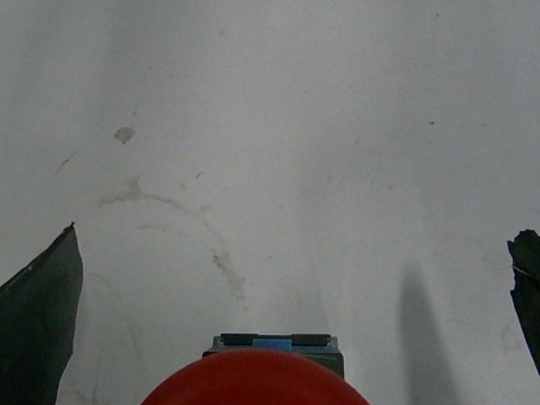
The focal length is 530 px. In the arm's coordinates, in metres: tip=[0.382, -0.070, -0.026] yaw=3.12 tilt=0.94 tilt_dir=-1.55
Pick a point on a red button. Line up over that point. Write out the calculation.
Red button: pixel (258, 404)
Spot straight below the gripper: (291, 289)
Error right in the picture ≈ -0.006 m
Error up in the picture ≈ -0.022 m
Picture right, in the arm's axes = (cos(yaw), sin(yaw)) = (cos(3.12), sin(3.12)) = (-1.000, 0.022)
Picture up, in the arm's axes = (-sin(yaw), cos(yaw)) = (-0.022, -1.000)
Move = error right * picture right + error up * picture up = -0.006 * (-1.000, 0.022) + (-0.022) * (-0.022, -1.000) = (0.006, 0.022) m
Goal = tip + move = (0.382, -0.070) + (0.006, 0.022) = (0.388, -0.048) m
Length of the move = sqrt(0.006^2 + 0.022^2) = 0.023 m
Already lined up (within 0.02 m)? 0.023 >= 0.02, so no
